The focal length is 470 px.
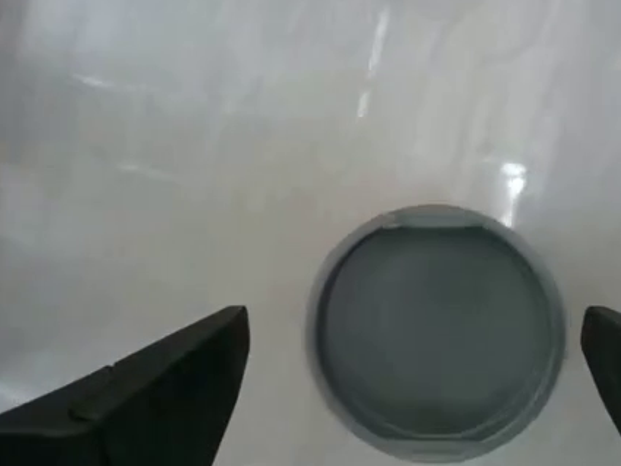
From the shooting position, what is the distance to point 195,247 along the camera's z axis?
19.6 cm

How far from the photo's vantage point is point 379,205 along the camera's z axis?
0.177 metres

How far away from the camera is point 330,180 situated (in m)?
0.182

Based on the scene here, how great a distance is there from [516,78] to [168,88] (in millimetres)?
135

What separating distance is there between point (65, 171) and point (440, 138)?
154 millimetres

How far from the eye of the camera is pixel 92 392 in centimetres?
6.9

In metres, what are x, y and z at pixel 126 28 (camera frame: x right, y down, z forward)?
(-0.074, -0.083, 0.204)

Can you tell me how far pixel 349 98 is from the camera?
180 mm

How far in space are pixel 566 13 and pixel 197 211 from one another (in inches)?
6.17

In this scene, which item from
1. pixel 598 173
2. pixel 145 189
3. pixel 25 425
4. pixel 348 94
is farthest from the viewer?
pixel 145 189

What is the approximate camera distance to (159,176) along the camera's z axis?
0.200 metres

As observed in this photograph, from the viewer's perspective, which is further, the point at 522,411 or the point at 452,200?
the point at 452,200

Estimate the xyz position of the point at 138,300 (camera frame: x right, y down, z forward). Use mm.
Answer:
(-69, 27, 202)

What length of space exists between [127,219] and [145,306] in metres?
0.036

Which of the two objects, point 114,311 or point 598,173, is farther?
point 114,311

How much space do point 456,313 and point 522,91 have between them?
0.307 feet

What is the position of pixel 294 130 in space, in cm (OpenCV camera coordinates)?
(-0.6, -3.9, 18.6)

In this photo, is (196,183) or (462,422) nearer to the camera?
(462,422)

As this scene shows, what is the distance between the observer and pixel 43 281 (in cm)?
21.3

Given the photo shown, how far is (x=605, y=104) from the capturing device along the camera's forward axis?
0.156 meters

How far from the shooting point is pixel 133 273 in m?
0.202

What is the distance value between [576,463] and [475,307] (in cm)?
9.2

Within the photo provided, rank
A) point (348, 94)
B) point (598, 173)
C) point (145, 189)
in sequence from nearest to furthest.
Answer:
point (598, 173) → point (348, 94) → point (145, 189)
